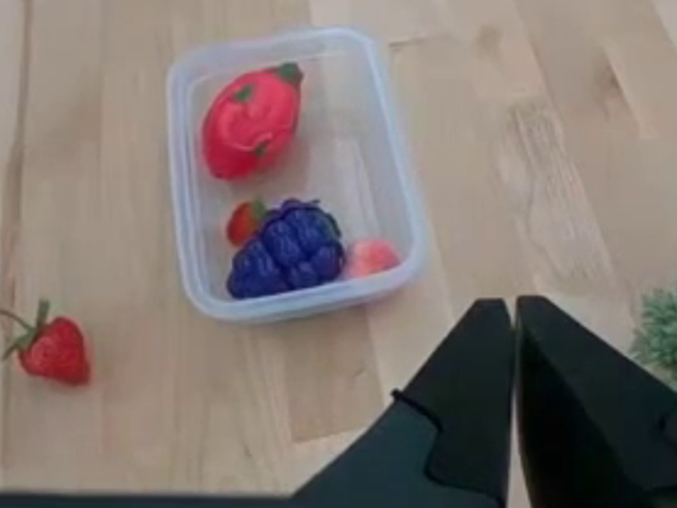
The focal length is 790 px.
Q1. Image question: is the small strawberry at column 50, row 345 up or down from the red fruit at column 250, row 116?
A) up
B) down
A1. B) down

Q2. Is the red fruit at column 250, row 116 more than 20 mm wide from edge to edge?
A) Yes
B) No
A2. A) Yes

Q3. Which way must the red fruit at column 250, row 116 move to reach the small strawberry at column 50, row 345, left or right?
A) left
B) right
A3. A) left

